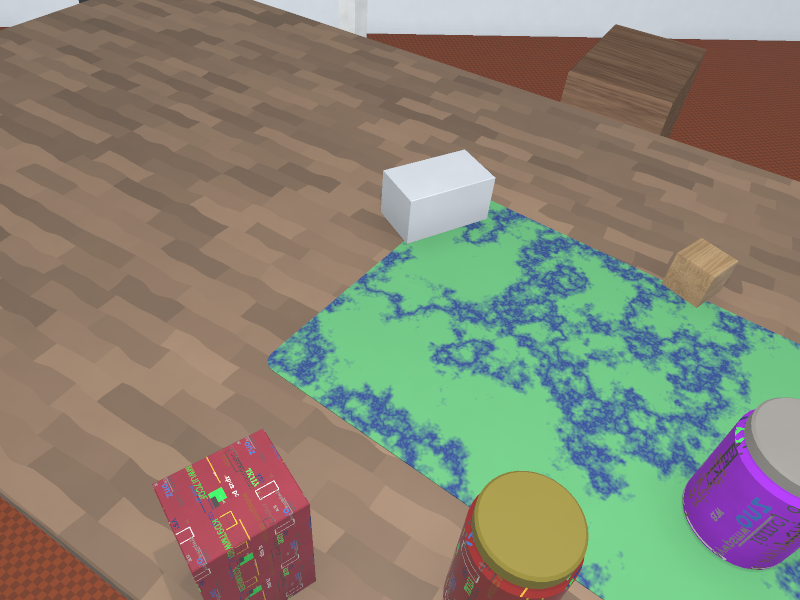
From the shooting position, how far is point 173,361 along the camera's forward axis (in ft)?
2.000

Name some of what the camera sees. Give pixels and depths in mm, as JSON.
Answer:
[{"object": "box", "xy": [436, 195], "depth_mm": 724}]

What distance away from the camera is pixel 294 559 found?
1.382 ft

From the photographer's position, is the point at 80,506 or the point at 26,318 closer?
the point at 80,506

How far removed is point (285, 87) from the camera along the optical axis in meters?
1.013

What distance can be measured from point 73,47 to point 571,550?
3.704 ft

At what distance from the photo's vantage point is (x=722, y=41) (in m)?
3.291

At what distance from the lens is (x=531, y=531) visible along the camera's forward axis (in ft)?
1.198

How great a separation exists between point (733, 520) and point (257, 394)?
1.370ft

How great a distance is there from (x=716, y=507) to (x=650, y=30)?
10.948 ft

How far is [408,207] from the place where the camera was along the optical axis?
0.720 m

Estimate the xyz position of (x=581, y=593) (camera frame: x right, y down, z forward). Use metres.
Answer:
(0.142, 0.230, 0.480)

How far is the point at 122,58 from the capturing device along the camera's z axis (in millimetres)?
1045

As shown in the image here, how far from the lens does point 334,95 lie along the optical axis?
3.300 feet

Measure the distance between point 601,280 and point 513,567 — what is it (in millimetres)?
458

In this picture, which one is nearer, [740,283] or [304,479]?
[304,479]

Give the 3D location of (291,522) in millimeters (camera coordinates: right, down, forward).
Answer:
(-67, 138, 381)

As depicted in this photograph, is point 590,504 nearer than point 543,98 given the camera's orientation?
Yes
